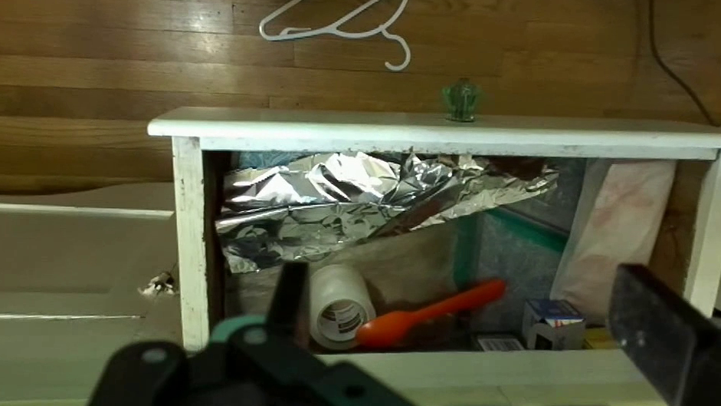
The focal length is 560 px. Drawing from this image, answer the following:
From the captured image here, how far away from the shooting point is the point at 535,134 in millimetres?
407

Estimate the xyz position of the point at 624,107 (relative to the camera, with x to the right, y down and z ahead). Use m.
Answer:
(0.570, -0.205, 1.234)

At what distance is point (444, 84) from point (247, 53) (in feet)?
1.346

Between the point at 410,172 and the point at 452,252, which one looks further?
the point at 452,252

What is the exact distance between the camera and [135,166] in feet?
3.807

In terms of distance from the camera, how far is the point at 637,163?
463mm

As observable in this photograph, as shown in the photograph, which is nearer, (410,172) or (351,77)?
(410,172)

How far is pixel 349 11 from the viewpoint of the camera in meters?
1.143

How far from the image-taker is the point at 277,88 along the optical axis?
3.812 ft

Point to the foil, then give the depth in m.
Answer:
(317,212), 0.470 m

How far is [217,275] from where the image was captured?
464mm

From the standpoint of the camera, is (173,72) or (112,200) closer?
(112,200)

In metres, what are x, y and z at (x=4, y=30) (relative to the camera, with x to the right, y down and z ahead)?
(-0.683, -0.331, 1.082)

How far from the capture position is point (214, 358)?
11.4 centimetres

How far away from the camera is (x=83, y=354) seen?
0.400m

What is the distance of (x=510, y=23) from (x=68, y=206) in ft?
2.949

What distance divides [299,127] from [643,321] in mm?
284

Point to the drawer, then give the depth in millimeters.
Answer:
(191,242), 411 millimeters

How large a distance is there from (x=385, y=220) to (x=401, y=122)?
0.092m
